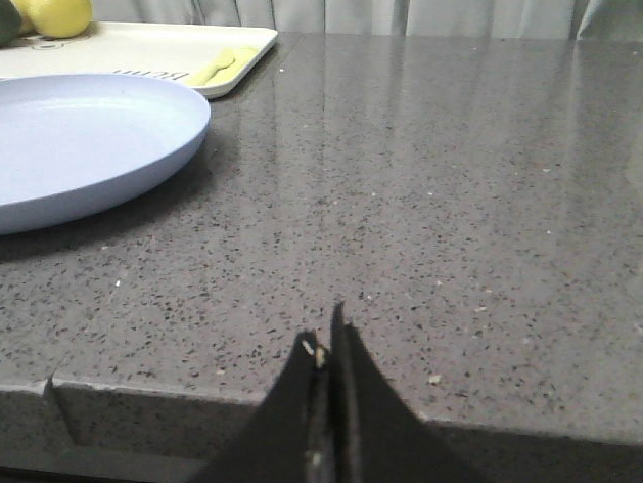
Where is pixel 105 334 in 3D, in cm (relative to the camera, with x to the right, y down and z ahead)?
(-8.7, 3.7, 20.5)

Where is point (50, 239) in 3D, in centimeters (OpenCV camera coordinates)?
(-14.1, -0.1, 26.3)

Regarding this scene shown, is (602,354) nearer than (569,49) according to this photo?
Yes

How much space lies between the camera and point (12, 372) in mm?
188

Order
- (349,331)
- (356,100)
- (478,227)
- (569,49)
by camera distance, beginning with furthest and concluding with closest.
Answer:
1. (569,49)
2. (356,100)
3. (478,227)
4. (349,331)

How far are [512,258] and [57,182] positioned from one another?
26.6 centimetres

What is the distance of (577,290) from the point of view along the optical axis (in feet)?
0.75

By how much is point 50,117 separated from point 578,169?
38.6 centimetres

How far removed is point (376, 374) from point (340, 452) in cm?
1.5

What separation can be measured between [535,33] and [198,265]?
2.022 feet

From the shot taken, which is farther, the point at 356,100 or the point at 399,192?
the point at 356,100

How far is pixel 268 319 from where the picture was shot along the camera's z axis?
0.21 meters

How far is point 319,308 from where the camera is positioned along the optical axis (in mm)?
218

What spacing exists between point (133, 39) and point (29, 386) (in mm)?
569

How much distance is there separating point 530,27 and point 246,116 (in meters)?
0.45

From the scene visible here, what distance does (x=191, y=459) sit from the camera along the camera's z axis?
19.4 cm

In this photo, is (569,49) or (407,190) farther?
(569,49)

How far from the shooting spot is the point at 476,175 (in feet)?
1.07

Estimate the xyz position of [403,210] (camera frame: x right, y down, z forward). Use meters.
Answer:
(0.047, -0.018, 0.289)

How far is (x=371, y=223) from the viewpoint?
0.28m

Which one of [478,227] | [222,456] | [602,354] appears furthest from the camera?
[478,227]

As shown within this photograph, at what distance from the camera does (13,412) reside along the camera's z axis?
18.9 cm

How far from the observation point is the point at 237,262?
0.805 ft
